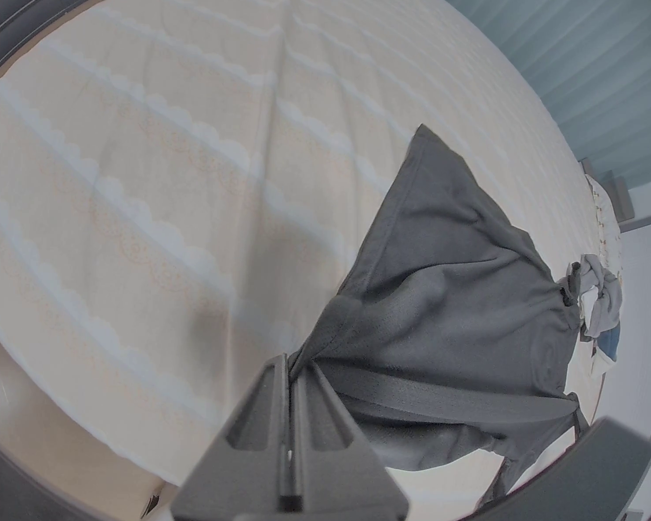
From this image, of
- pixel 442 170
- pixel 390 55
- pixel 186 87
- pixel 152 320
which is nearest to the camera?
pixel 152 320

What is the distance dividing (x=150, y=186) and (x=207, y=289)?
0.081 metres

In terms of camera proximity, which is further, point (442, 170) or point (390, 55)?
point (390, 55)

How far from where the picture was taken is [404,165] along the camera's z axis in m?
0.204

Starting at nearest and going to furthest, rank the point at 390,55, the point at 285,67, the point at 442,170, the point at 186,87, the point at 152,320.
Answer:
1. the point at 152,320
2. the point at 186,87
3. the point at 285,67
4. the point at 442,170
5. the point at 390,55

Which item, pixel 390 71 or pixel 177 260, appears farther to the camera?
pixel 390 71

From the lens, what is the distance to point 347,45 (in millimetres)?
211

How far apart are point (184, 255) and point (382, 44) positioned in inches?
14.37

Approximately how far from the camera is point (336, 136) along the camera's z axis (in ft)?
0.589

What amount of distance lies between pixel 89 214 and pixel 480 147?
1.444 ft

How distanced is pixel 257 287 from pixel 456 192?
0.211 m

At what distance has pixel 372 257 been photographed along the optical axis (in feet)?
0.566

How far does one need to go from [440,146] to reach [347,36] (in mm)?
187

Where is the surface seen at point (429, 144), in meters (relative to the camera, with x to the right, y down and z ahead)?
(0.114, -0.119, 0.218)

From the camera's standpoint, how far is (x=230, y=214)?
139 mm

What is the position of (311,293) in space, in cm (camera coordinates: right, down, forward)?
(-0.9, 2.2, 15.4)

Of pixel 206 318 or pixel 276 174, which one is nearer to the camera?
pixel 206 318

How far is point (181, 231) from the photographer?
0.411 feet

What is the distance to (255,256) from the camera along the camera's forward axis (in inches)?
5.61

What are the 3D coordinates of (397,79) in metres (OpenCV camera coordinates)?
(0.098, -0.220, 0.230)

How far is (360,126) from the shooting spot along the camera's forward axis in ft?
0.631

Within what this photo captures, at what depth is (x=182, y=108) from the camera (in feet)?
0.433
